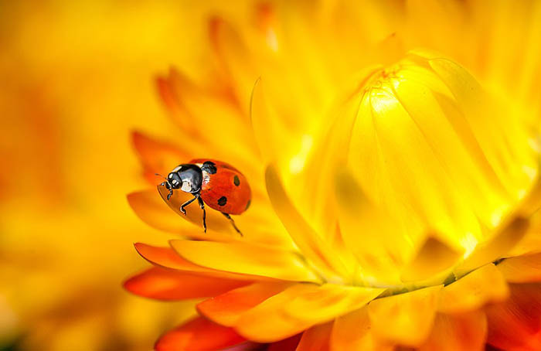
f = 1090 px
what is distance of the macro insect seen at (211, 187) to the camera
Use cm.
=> 8.1 cm
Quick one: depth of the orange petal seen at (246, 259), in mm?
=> 77 mm
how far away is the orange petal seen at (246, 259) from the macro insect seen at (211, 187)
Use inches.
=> 0.3 in
